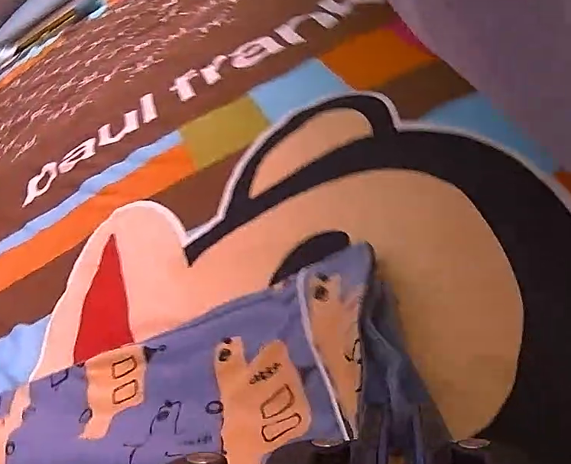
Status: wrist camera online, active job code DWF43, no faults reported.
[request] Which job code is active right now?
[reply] The active job code is DWF43.
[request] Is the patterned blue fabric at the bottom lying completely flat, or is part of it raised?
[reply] Part of it is raised
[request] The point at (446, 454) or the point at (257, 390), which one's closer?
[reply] the point at (446, 454)
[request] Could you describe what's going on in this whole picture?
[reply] A blue fabric item with an orange pattern and dark line drawings is in front of a large printed textile. The textile shows a cartoon face, colored blocks and white lettering on brown. The tips of a gripper seem to be at the bottom edge, close to the blue fabric.
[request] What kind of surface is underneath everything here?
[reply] A printed fabric with a cartoon design
